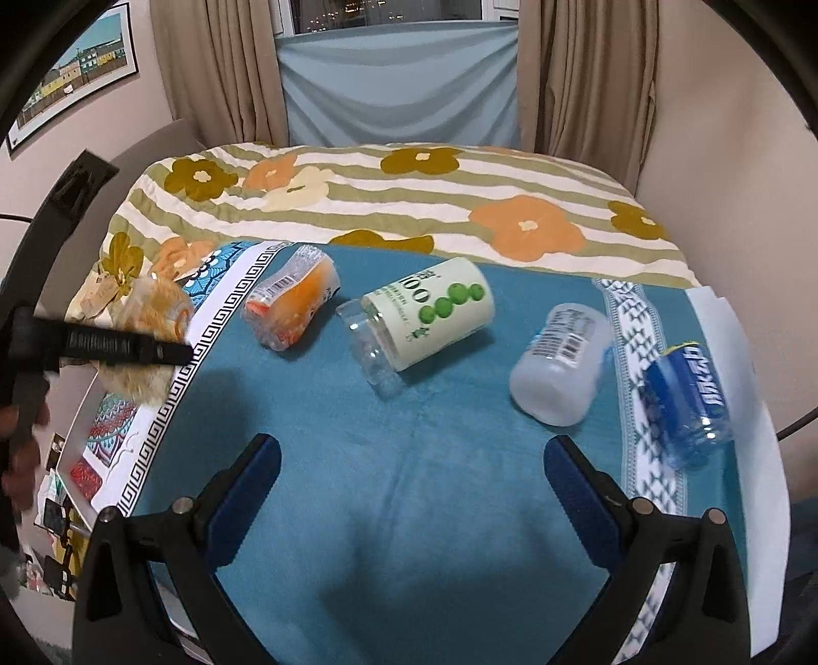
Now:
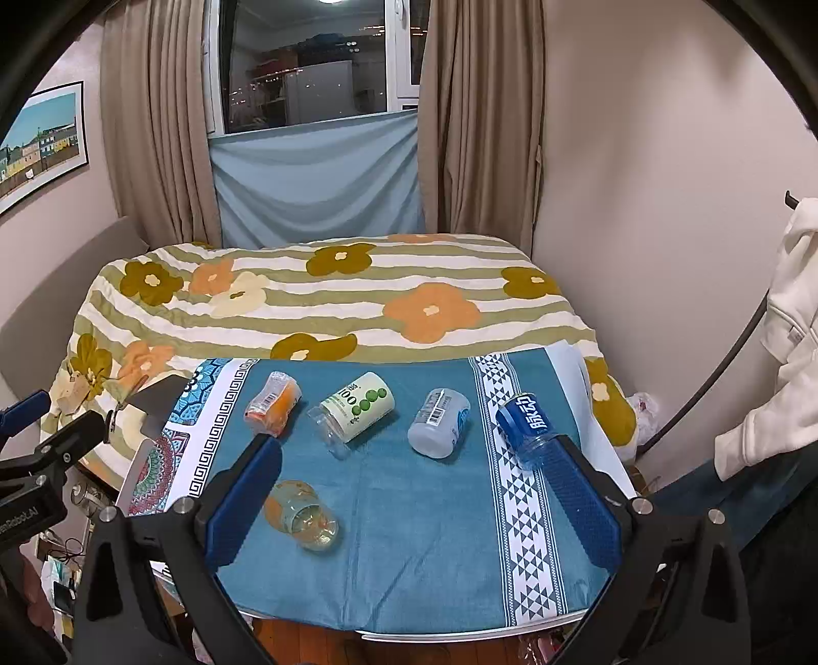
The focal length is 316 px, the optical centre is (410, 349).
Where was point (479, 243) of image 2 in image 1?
[581, 170]
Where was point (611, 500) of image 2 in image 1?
on the gripper
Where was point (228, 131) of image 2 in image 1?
[298, 30]
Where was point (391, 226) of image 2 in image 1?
[482, 139]
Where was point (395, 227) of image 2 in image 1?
[487, 140]
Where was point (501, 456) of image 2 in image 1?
[641, 437]
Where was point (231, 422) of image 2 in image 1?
[232, 320]
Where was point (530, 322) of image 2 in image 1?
[643, 263]
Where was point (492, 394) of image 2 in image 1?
[629, 335]
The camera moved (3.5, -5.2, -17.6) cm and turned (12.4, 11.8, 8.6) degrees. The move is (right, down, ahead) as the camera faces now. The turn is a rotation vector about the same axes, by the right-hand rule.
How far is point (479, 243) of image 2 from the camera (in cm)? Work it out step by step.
Same point in image 1: (581, 170)
Lens distortion: too large to triangulate
Estimated depth ≈ 131.3 cm
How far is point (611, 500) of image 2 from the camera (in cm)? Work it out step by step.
Same point in image 1: it moves with the camera, so can't triangulate
Estimated depth ≈ 6.6 cm
